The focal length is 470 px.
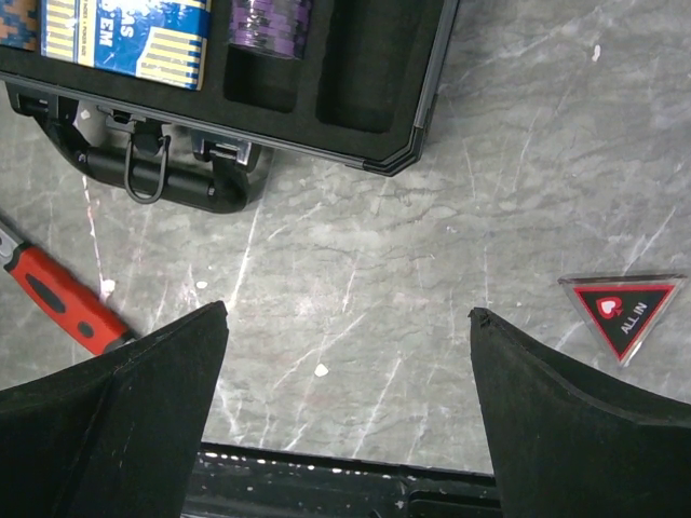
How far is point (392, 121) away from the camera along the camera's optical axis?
0.781ft

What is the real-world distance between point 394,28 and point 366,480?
310 millimetres

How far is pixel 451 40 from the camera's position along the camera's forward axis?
10.47 inches

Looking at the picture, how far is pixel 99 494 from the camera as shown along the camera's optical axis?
0.269ft

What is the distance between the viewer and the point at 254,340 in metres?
0.346

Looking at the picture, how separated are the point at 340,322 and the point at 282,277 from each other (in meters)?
0.051

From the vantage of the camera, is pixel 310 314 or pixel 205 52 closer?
pixel 205 52

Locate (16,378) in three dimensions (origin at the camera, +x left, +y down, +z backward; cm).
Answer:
(28.2, 10.2, -40.9)

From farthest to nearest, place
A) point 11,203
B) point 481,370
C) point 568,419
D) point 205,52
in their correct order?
1. point 11,203
2. point 205,52
3. point 481,370
4. point 568,419

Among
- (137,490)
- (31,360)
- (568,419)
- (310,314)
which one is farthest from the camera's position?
(31,360)

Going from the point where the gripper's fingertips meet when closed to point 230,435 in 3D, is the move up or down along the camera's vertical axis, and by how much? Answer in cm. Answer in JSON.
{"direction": "down", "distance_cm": 12.2}

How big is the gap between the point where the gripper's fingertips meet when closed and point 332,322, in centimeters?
18.1

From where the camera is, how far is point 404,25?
0.243 m

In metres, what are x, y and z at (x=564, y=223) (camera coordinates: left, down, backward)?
(-0.132, -0.021, -0.277)

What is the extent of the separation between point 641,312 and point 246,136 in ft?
0.824

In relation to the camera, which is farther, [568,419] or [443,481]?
[443,481]

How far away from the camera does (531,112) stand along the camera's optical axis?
0.266 metres

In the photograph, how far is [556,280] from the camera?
287 mm

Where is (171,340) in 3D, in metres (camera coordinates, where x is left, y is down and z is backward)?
(0.041, 0.019, -0.112)

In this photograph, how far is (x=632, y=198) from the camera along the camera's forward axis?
26.5cm

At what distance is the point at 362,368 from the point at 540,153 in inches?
7.25

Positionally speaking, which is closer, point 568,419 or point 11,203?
point 568,419

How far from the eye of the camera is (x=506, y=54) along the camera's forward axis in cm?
26.1

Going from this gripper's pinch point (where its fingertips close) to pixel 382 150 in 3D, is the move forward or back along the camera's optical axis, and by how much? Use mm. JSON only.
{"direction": "forward", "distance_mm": 91}

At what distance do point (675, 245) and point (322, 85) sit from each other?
8.78 inches

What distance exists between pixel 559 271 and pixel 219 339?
0.222 meters

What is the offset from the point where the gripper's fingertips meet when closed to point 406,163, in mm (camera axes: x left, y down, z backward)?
(-31, -67, -88)
